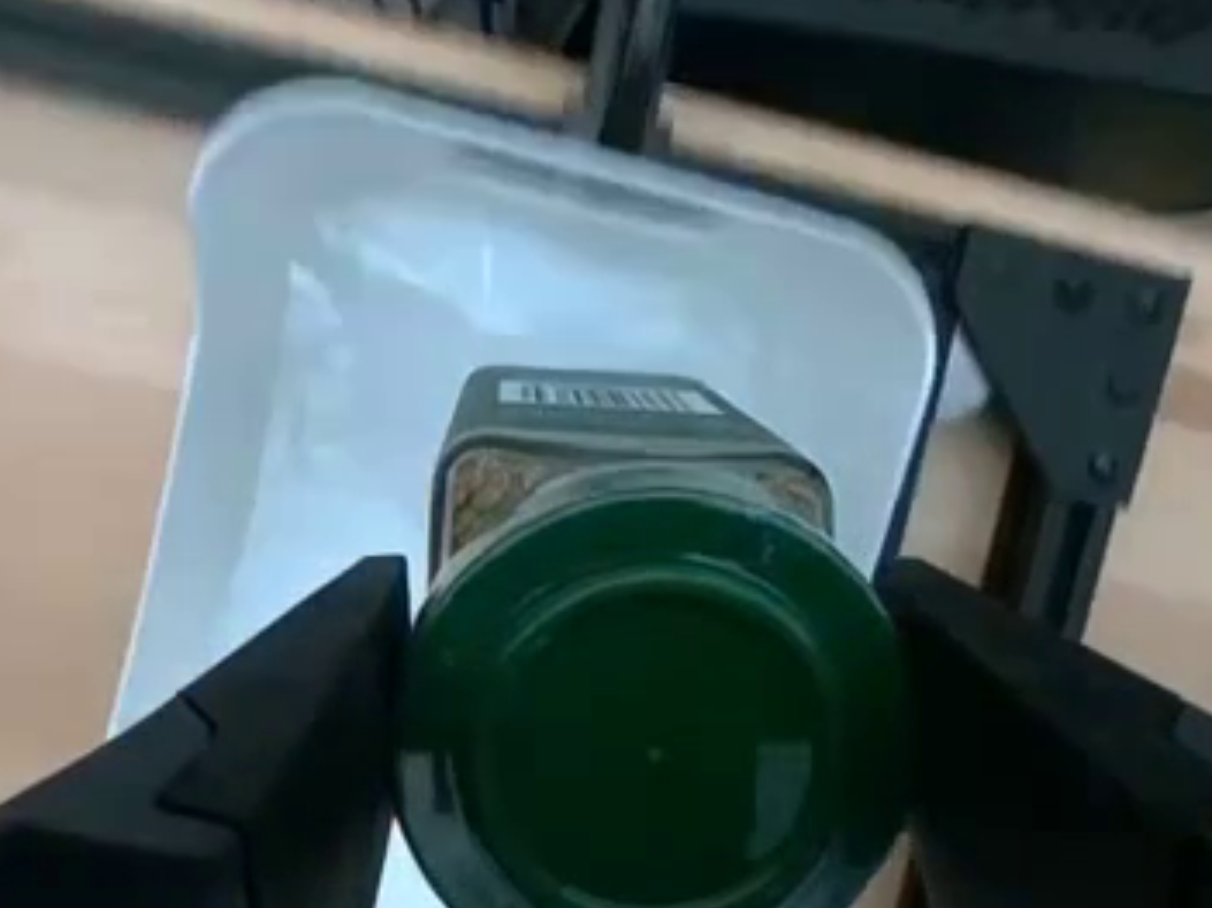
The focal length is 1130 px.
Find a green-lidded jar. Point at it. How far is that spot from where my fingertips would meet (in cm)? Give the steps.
Where the fingertips would meet: pixel (651, 595), depth: about 10.9 cm
Green-lidded jar: pixel (654, 771), depth: about 9.2 cm
Forward = object depth - fingertip depth = 9.2 - 10.9 = -1.7 cm
Right of the fingertips: about -0.1 cm
Down from the fingertips: about 1.2 cm
Total distance = sqrt(forward^2 + right^2 + down^2) = sqrt((-1.7)^2 + (-0.1)^2 + 1.2^2) = 2.1 cm
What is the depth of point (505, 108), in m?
0.262
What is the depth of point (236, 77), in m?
0.250
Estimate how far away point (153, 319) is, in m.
0.269
